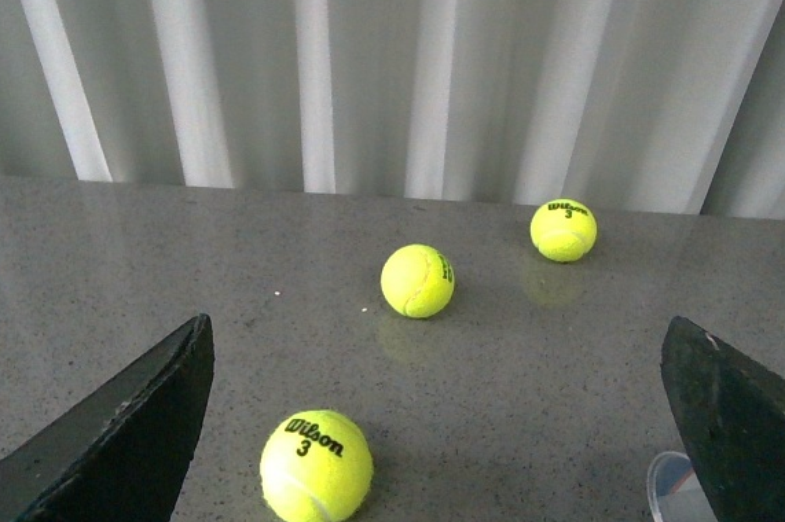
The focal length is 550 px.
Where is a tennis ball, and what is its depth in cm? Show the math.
Location: (318, 469)
Opposite edges: (262, 476), (371, 462)
Size in pixels = sqrt((371 - 262)**2 + (476 - 462)**2) = 110 px
True size ~ 6.5 cm
Distance from the camera = focal length * true size / size in pixels = 550 * 6.5 / 110 = 32.5 cm
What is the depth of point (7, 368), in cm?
43.2
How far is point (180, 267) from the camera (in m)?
0.560
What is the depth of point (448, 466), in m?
0.379
